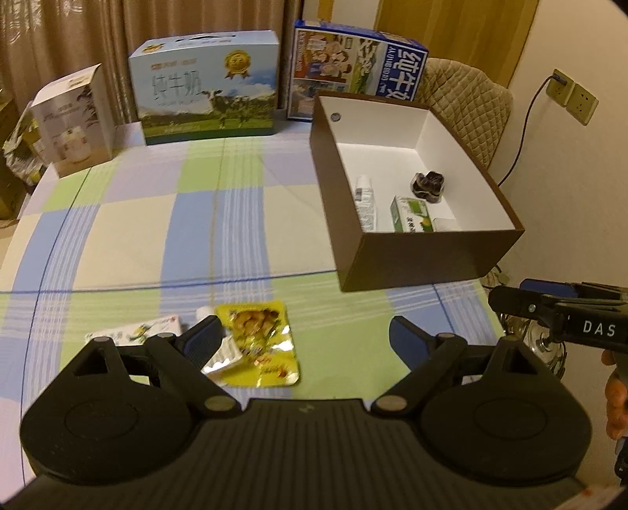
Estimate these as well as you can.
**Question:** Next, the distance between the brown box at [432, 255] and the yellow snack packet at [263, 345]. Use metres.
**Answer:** about 0.218m

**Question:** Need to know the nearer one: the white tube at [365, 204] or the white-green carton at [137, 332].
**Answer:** the white-green carton

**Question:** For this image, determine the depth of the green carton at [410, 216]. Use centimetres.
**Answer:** about 42.2cm

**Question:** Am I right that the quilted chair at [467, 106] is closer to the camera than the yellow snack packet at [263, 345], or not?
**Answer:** no

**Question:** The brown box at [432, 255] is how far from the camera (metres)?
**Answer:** about 0.323m

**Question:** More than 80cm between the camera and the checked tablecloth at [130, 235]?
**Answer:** no

